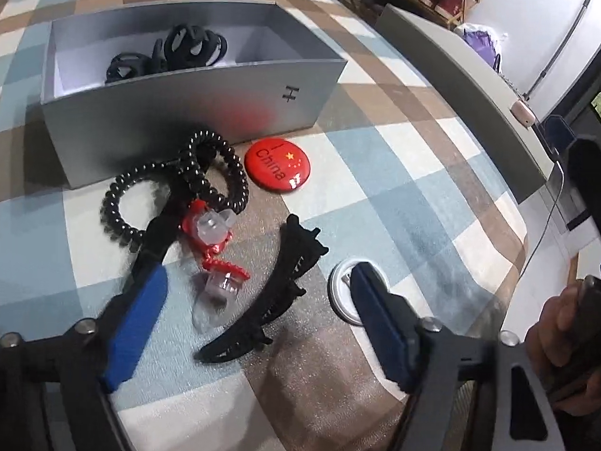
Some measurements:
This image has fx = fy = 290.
[request] Estimate the real-world distance between the red badge near [279, 165] and the checked bench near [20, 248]. In cm, please.
[reply] 16.5
[request] How far off is the white disc near [341, 293] from the grey box near [186, 95] (cm)?
[reply] 13.4
[request] Find the depth of the grey box. In cm, please.
[reply] 13.7
[request] 5.8 centimeters of clearance, enough for the red badge? Answer yes or no.
[reply] yes
[request] Compute the depth of the red badge in camera coordinates. In cm, please.
[reply] 18.6
